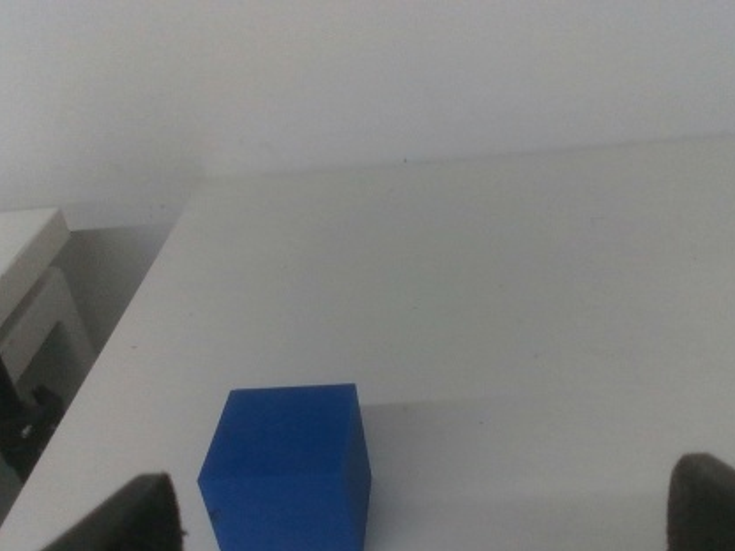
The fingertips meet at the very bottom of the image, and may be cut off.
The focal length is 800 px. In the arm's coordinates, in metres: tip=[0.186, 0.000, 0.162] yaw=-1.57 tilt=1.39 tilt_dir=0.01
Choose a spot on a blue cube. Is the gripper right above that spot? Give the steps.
Blue cube: at (287, 468)
Where the gripper would land: below the image
Offset right in the image ≈ -0.047 m
Offset up in the image ≈ 0.105 m
Image right, in the arm's axes = (cos(yaw), sin(yaw)) = (cos(-1.57), sin(-1.57)) = (0.001, -1.000)
Image up, in the arm's axes = (-sin(yaw), cos(yaw)) = (1.000, 0.001)
Move = offset right × image right + offset up × image up = -0.047 × (0.001, -1.000) + 0.105 × (1.000, 0.001) = (0.105, 0.047) m
Goal = tip + move = (0.186, 0.000) + (0.105, 0.047) = (0.291, 0.047) m
Length of the move = √(0.105² + 0.047²) = 0.115 m
Lined up (within 0.02 m)? 0.115 ≥ 0.02, so no
